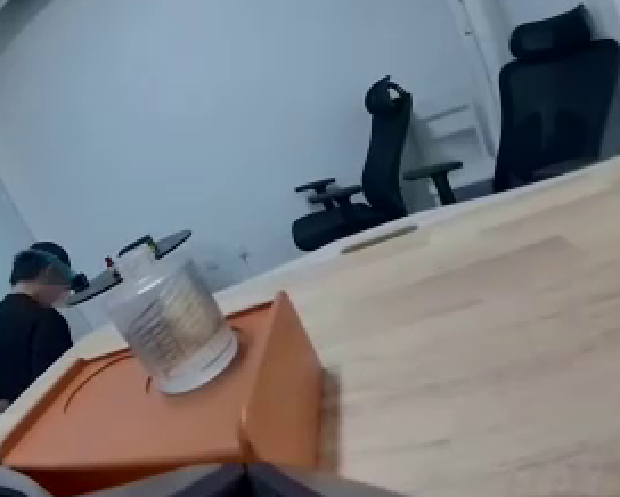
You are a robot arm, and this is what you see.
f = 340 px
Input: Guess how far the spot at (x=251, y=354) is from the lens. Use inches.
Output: About 8.6 inches from the camera.
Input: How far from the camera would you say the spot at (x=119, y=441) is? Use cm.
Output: It's roughly 17.2 centimeters from the lens.
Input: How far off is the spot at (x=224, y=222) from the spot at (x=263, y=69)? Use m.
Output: Around 0.969 meters.
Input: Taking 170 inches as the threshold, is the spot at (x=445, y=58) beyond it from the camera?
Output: Nope.
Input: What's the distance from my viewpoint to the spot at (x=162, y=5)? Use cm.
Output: The depth is 177.6 centimeters.
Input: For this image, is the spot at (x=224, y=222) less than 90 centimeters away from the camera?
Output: Nope.
